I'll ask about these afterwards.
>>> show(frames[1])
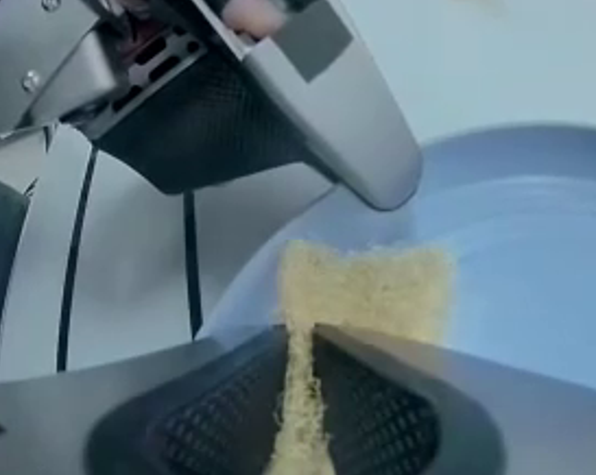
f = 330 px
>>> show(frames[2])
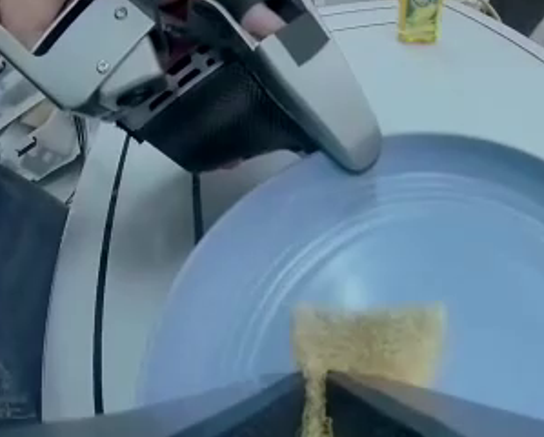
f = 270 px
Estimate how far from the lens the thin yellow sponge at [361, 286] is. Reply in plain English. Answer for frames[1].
10.8 cm from the camera.
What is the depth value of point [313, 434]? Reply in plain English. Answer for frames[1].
Roughly 9.1 cm.
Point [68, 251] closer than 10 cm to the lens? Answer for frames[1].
No
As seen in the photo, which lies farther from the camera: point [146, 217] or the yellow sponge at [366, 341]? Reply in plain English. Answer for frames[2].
Point [146, 217] is deeper.
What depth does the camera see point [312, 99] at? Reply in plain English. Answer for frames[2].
11.2 cm from the camera.
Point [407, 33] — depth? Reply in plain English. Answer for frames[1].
Somewhere near 21.4 cm.
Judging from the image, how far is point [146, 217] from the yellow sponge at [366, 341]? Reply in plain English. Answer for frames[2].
Looks like 17.0 cm.
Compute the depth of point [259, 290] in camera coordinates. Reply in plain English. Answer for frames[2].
It's roughly 13.5 cm from the lens.
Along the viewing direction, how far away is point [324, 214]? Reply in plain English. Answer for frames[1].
I'd say 12.6 cm.
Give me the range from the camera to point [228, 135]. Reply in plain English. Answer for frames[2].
About 15.1 cm.
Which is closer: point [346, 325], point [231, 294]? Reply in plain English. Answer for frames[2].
Point [346, 325] is nearer.
